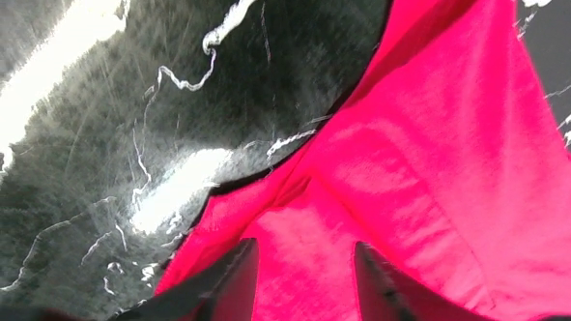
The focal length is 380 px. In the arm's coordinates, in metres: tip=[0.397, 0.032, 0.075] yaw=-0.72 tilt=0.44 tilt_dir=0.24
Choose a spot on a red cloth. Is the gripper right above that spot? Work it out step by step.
Red cloth: at (442, 167)
Spot straight below the gripper: (276, 183)
Gap right in the image: about 0.097 m
Gap up in the image: about 0.002 m
Image right, in the arm's axes = (cos(yaw), sin(yaw)) = (cos(-0.72), sin(-0.72)) = (0.752, -0.659)
Image up, in the arm's axes = (-sin(yaw), cos(yaw)) = (0.659, 0.752)
Move = gap right * image right + gap up * image up = 0.097 * (0.752, -0.659) + 0.002 * (0.659, 0.752) = (0.074, -0.062) m
Target = tip + move = (0.397, 0.032) + (0.074, -0.062) = (0.471, -0.030) m
Distance to move = sqrt(0.074^2 + (-0.062)^2) = 0.097 m
Lined up (within 0.02 m)? 0.097 >= 0.02, so no
